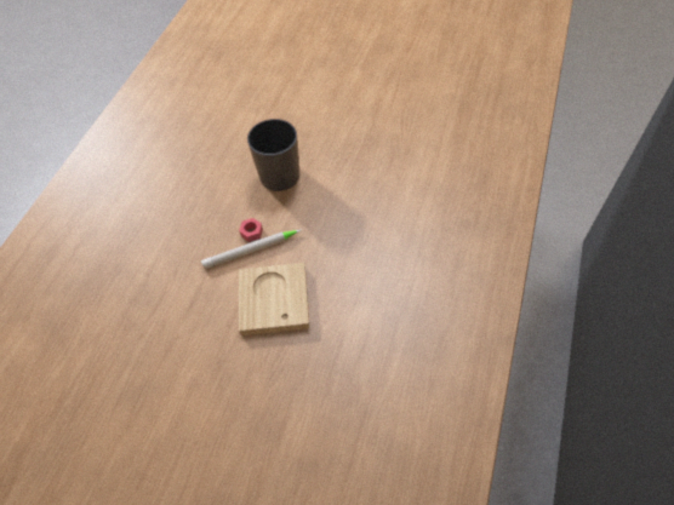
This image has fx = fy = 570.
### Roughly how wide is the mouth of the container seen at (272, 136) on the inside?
0.060m

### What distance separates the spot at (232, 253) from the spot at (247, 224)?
0.047m

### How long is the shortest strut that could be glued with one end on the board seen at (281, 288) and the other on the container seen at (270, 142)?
0.124m

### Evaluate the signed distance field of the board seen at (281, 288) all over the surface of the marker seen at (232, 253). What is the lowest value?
0.023m

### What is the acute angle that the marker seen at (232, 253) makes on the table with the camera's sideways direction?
22 degrees

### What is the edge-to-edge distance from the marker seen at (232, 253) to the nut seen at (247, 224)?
0.006m

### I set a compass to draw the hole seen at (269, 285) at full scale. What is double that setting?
0.040m

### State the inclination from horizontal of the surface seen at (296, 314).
0 degrees

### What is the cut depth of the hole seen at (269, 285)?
0.004m

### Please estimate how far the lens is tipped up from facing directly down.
33 degrees

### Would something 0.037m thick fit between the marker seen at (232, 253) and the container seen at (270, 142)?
Yes

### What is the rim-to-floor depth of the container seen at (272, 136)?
0.071m

